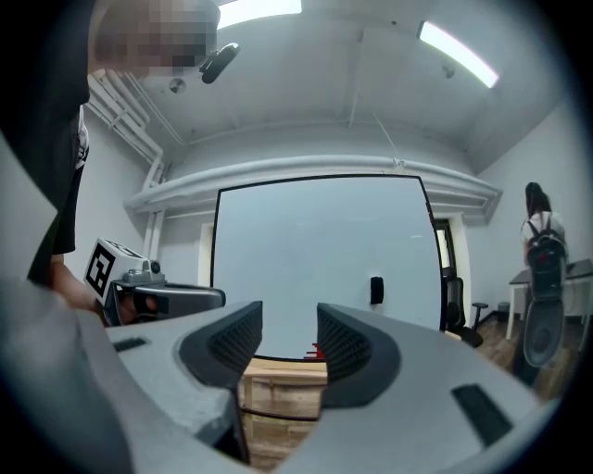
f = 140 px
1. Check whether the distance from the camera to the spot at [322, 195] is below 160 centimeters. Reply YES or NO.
YES
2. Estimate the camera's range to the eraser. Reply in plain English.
Around 54.4 centimeters.
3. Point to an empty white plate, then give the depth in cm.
I don't see the empty white plate anywhere in the frame.
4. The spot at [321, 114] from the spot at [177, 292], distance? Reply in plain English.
roughly 249.6 centimeters
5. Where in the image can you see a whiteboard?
[315, 259]
